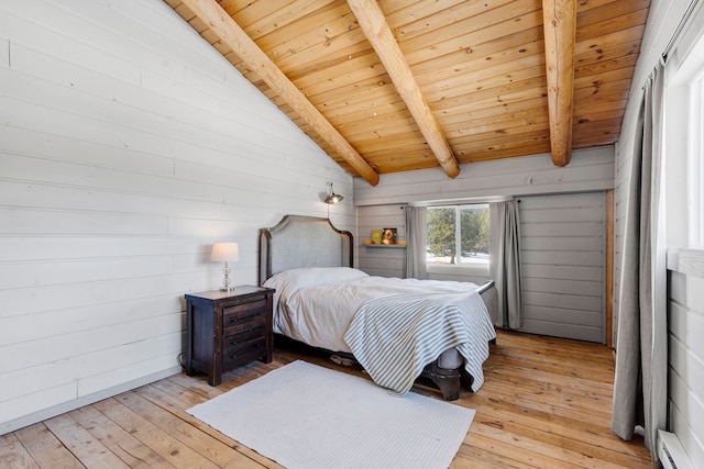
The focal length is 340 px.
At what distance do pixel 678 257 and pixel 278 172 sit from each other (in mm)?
3631

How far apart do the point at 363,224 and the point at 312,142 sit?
5.39ft

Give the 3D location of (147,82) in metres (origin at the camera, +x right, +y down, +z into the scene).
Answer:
(-1.72, -1.28, 2.88)

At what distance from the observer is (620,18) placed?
2.44 metres

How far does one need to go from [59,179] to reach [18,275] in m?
0.68

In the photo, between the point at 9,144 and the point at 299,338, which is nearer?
the point at 9,144

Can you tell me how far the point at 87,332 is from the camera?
2.51 m

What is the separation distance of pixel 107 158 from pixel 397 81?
2512mm

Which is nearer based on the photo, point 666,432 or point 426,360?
point 666,432

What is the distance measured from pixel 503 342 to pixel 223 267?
127 inches

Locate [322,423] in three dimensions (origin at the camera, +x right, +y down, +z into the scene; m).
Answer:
(-0.19, 1.23, 2.22)

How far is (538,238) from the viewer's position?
427 cm

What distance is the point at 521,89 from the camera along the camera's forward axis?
3262 millimetres

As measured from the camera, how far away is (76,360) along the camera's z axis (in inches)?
96.7

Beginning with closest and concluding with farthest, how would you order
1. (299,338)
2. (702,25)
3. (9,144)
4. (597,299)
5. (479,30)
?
(702,25) < (9,144) < (479,30) < (299,338) < (597,299)

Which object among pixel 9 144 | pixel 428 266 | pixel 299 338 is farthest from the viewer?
pixel 428 266

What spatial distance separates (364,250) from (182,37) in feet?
12.2

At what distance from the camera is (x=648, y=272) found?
184 cm

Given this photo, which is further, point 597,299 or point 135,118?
point 597,299

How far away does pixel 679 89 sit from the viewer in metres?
1.75

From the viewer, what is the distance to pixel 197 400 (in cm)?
255

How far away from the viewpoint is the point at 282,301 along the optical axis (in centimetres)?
351

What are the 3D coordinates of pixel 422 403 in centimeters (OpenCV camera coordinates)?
(52, 123, 248)
